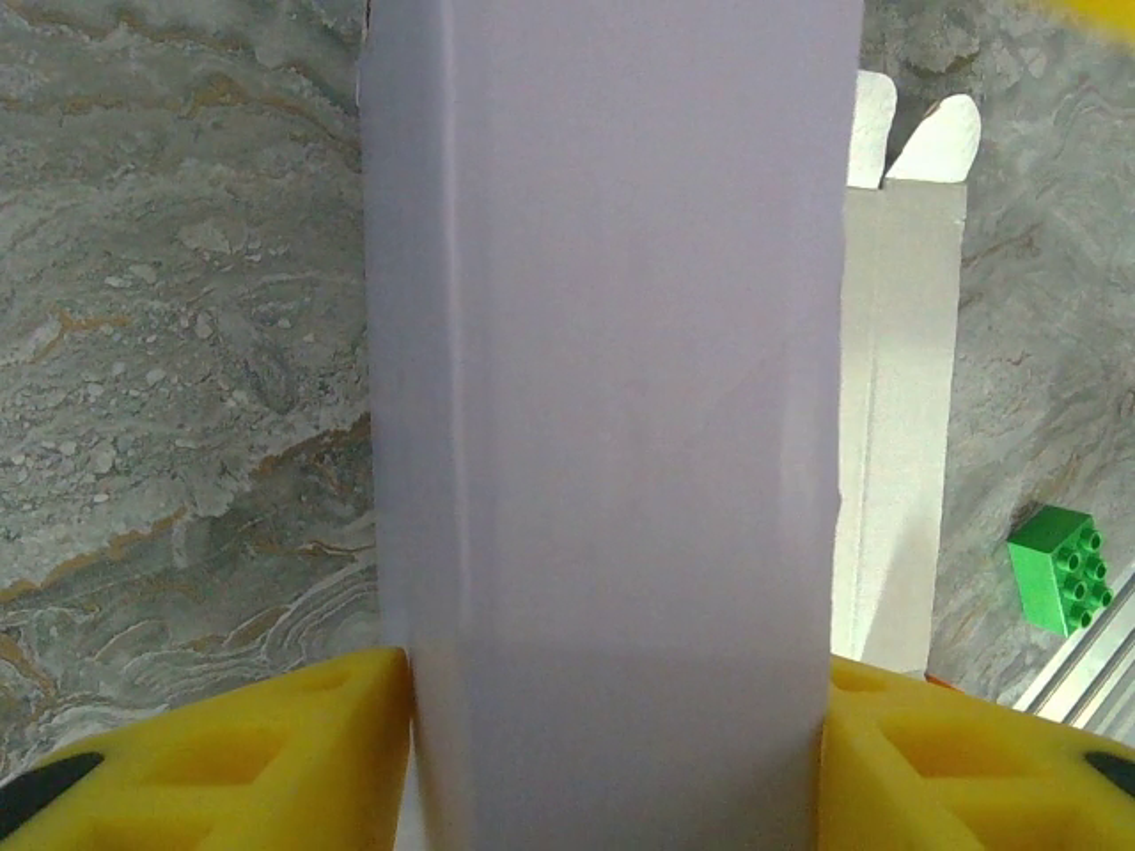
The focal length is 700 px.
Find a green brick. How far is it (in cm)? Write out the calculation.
Location: (1063, 568)
Endpoints: (1045, 505), (1076, 629)
Size in pixels = sqrt((1076 - 1045)**2 + (629 - 505)**2) = 128 px
Physical size ~ 5.6 cm
Distance = focal length * physical size / size in pixels = 700 * 5.6 / 128 = 30.6 cm
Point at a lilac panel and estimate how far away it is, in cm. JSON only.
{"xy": [603, 355], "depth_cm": 5.8}
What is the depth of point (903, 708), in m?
0.071
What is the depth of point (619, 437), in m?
0.059
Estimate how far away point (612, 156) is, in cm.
5.6
